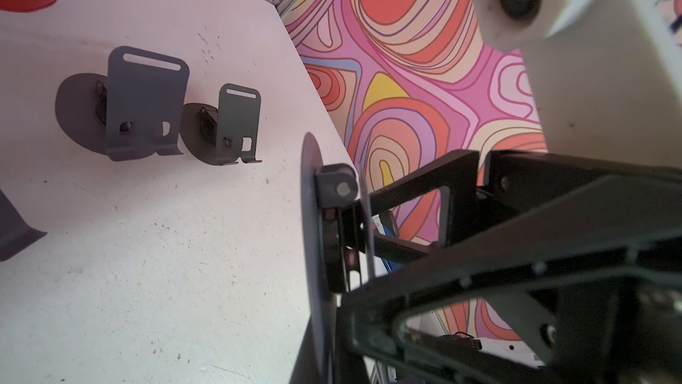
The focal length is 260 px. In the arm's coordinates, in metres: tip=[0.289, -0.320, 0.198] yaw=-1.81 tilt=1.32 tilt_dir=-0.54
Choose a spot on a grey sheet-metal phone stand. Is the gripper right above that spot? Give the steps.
Grey sheet-metal phone stand: at (232, 143)
Going straight down, the gripper lands at: (319, 326)
Error right in the picture ≈ 0.006 m (as if seen from straight overhead; perspective puts the point's pixel left of the landing spot)
Error up in the picture ≈ 0.205 m
Picture right, in the arm's axes = (cos(yaw), sin(yaw)) = (cos(-1.81), sin(-1.81)) = (-0.237, -0.972)
Picture up, in the arm's axes = (-sin(yaw), cos(yaw)) = (0.972, -0.237)
Move = error right · picture right + error up · picture up = 0.006 · (-0.237, -0.972) + 0.205 · (0.972, -0.237) = (0.198, -0.054) m
Goal = tip + move = (0.289, -0.320) + (0.198, -0.054) = (0.487, -0.374) m
Length of the move = √(0.198² + (-0.054)²) = 0.205 m
Lined up (within 0.02 m)? 0.205 ≥ 0.02, so no
